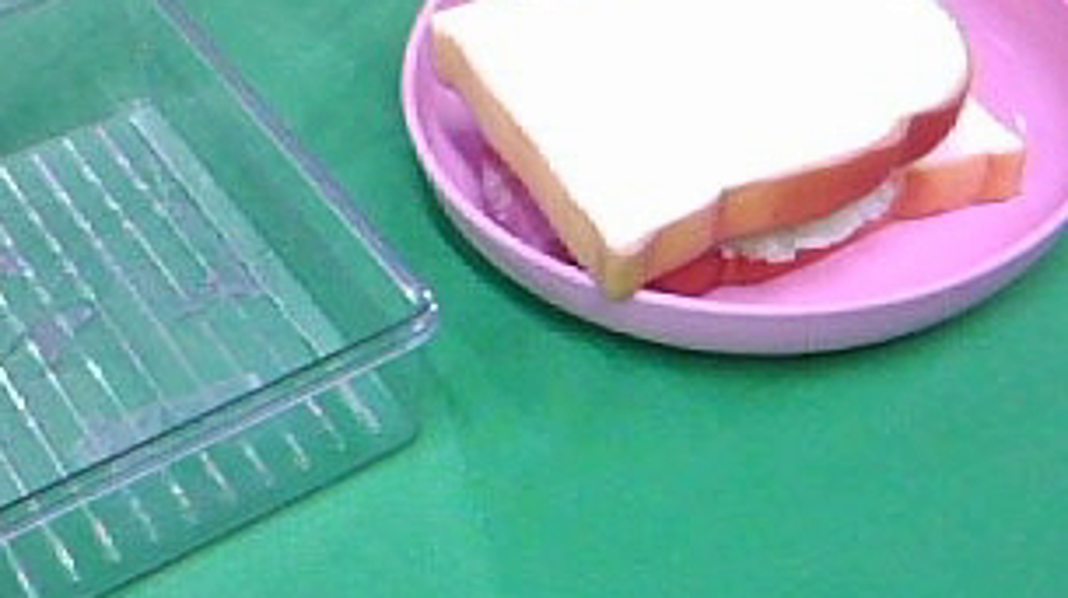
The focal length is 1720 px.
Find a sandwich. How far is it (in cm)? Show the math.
Location: (719, 106)
Edges: (506, 171), (968, 44)
Size in the image = √((968 − 506)² + (171 − 44)²) = 479 px
True size ≈ 13.9 cm
Depth = focal length × true size ÷ size in the image = 1720 × 13.9 ÷ 479 = 49.9 cm
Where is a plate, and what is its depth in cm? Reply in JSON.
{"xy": [898, 281], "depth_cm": 49.1}
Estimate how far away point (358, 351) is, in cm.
42.1
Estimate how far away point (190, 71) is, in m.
0.516
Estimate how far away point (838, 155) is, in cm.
47.1
